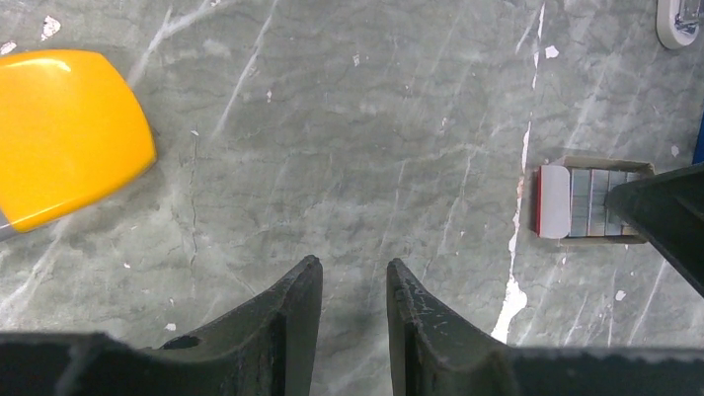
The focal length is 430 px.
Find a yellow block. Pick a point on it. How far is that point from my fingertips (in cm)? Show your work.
Where the fingertips would meet: pixel (352, 266), depth: about 14.9 cm
Yellow block: pixel (52, 136), depth: about 11.4 cm
Ahead = object depth - fingertip depth = 11.4 - 14.9 = -3.5 cm
Right of the fingertips: about -7.9 cm
Down from the fingertips: about -3.9 cm
Straight-line distance = sqrt(ahead^2 + right^2 + down^2) = sqrt((-3.5)^2 + (-7.9)^2 + (-3.9)^2) = 9.5 cm
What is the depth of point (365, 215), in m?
0.176
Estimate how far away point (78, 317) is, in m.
0.137
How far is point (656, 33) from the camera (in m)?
0.242
